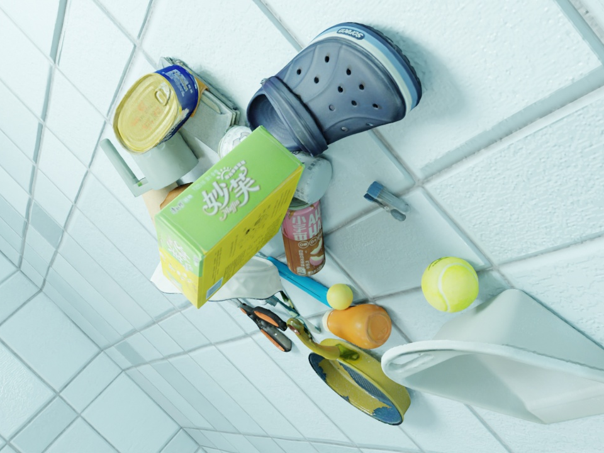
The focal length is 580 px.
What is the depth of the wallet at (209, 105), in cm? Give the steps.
Endpoints: (159, 61), (238, 124)
Actual size ≈ 13.8 cm
Size in pixels = √((238 - 159)² + (124 - 61)²) = 101 px
Depth = focal length · actual size / size in pixels = 580 · 13.8 / 101 = 79.2 cm
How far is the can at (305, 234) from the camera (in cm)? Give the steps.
Endpoints: (300, 208), (306, 276)
Actual size ≈ 9.5 cm
Size in pixels = √((306 - 300)² + (276 - 208)²) = 68 px
Depth = focal length · actual size / size in pixels = 580 · 9.5 / 68 = 81.0 cm
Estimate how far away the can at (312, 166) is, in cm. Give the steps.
Endpoints: (219, 143), (328, 188)
Actual size ≈ 15.0 cm
Size in pixels = √((328 - 219)² + (188 - 143)²) = 118 px
Depth = focal length · actual size / size in pixels = 580 · 15.0 / 118 = 73.7 cm
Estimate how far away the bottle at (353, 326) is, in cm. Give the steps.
Endpoints: (324, 326), (392, 326)
Actual size ≈ 10.6 cm
Size in pixels = 392 - 324 = 68 px
Depth = focal length · actual size / size in pixels = 580 · 10.6 / 68 = 90.4 cm
